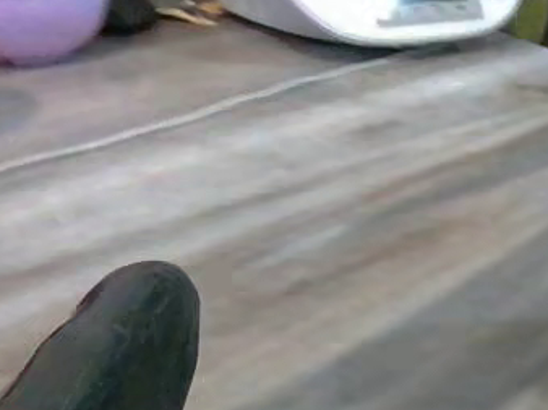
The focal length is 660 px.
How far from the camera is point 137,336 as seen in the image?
0.079m

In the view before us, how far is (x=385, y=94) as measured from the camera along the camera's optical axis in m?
0.483

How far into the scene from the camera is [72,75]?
52.0 centimetres

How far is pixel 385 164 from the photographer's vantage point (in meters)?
0.384

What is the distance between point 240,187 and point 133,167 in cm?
6.6

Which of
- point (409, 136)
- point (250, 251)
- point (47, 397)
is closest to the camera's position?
point (47, 397)

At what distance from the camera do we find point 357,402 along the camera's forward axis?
8.79 inches

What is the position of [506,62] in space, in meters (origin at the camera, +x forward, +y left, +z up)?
(0.546, -0.196, 0.121)

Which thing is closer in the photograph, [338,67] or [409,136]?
[409,136]

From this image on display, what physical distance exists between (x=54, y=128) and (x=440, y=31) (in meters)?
0.333

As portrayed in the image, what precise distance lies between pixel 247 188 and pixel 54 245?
10.1cm

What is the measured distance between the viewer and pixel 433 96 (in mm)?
480

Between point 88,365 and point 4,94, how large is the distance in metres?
0.454

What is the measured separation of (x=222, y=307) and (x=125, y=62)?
32.2 centimetres

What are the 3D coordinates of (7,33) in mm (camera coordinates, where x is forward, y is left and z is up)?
(529, 194, 125)

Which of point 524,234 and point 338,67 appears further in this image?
point 338,67

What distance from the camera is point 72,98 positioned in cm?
47.9

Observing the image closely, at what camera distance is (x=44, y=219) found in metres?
0.342

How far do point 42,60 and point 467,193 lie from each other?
35.9 cm

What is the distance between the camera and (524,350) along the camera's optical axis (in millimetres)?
241

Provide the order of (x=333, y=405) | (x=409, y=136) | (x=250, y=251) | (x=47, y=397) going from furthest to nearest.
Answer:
1. (x=409, y=136)
2. (x=250, y=251)
3. (x=333, y=405)
4. (x=47, y=397)

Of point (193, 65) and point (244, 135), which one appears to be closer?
point (244, 135)

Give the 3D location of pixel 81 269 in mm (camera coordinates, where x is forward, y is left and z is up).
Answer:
(303, 84, -29)
